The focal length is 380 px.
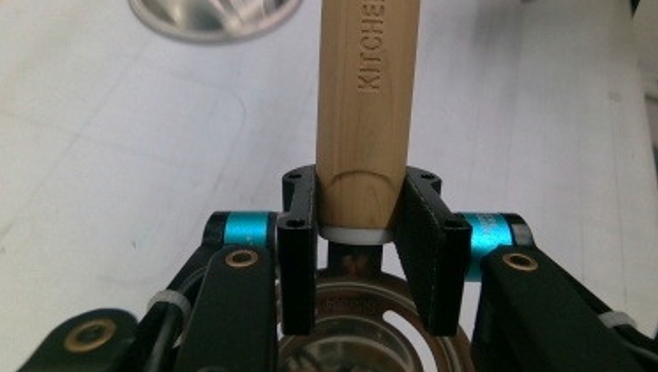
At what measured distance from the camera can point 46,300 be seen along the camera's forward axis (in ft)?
0.644

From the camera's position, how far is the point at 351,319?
0.293 feet

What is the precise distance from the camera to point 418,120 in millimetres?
268

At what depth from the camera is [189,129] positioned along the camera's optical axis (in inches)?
9.88

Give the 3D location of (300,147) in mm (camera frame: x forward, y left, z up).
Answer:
(251, 19, 25)

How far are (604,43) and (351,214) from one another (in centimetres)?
34.9

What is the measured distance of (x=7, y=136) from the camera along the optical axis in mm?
239

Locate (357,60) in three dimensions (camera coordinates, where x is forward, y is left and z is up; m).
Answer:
(0.077, -0.006, 0.025)

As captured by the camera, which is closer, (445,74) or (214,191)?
(214,191)

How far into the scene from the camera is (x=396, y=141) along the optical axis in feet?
0.267

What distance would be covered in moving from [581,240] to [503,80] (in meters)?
0.129

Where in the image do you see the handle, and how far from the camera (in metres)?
[362, 81], 0.078 metres

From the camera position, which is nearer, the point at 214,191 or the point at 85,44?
the point at 214,191

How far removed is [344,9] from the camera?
0.252 ft

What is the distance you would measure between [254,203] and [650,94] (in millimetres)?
1510

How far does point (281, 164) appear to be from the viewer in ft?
0.800

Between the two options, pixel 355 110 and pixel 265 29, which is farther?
pixel 265 29

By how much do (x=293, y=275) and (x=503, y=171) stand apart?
21.8 centimetres
